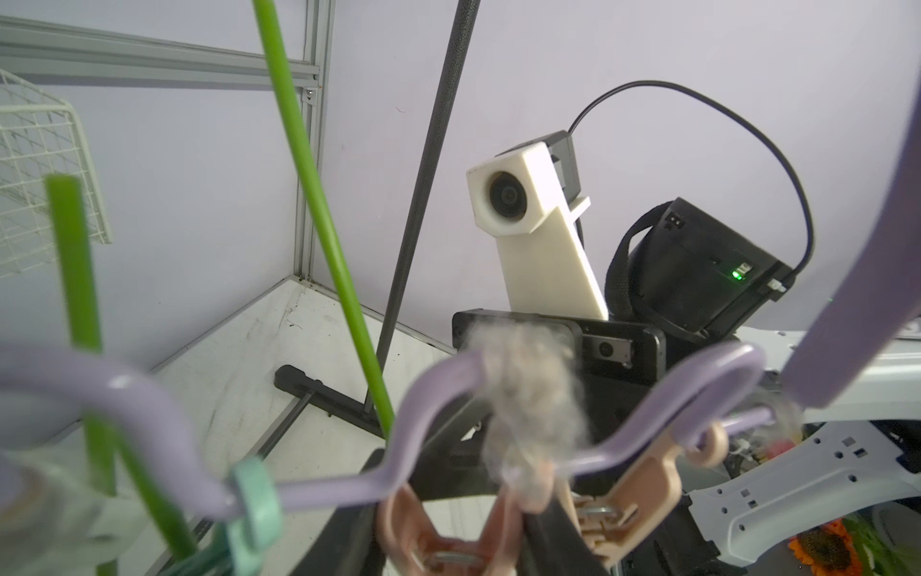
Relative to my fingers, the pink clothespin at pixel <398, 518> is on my left.
